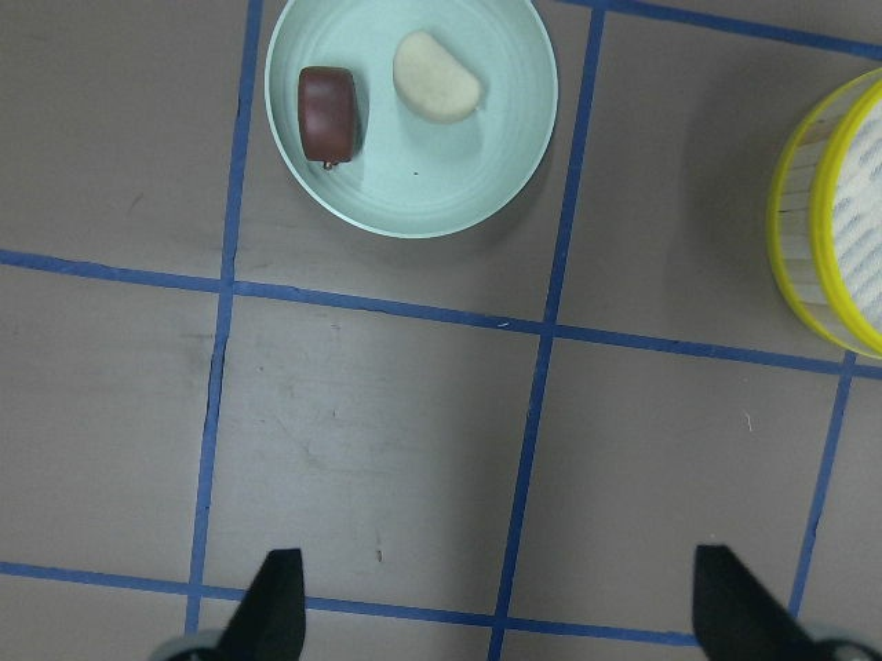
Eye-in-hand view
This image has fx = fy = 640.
Q: the bun at pixel (437, 77) how wide
[mm] Answer in a sentence.
A: I'd estimate 44mm.
Q: What's the end-to-end length of the bun at pixel (437, 77) (mm)? Tell me briefly.
A: 65mm, roughly.
Q: What's the depth of the bun at pixel (437, 77) in this frame (mm)? Tell me briefly.
A: Looks like 437mm.
